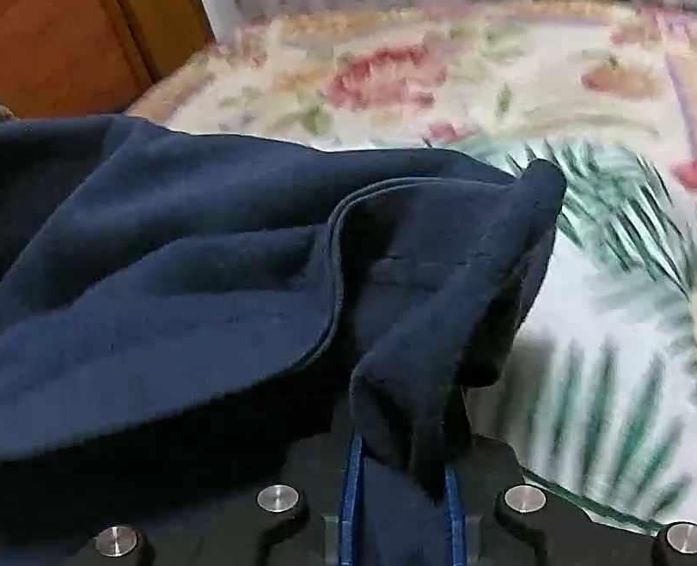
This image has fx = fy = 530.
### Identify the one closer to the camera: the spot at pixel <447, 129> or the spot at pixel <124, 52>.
the spot at pixel <447, 129>

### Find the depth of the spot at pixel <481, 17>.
approximately 1.22 m

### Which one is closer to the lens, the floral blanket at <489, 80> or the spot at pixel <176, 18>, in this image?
the floral blanket at <489, 80>

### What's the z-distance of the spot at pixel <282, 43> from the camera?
approximately 1.36 m

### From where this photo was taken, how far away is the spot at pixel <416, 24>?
approximately 1.27 m

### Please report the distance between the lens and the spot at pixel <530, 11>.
approximately 1.19 m

